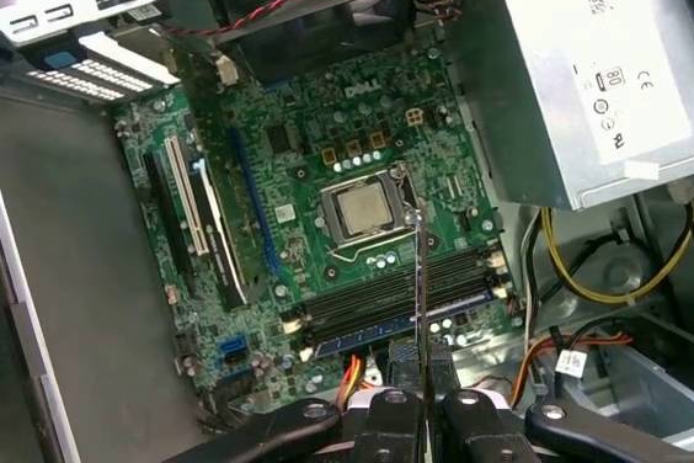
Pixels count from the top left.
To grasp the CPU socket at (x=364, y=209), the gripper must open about 47 millimetres.
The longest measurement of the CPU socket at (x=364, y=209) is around 66 millimetres.
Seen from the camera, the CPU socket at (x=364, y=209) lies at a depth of 350 millimetres.
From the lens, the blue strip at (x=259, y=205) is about 347 millimetres away.
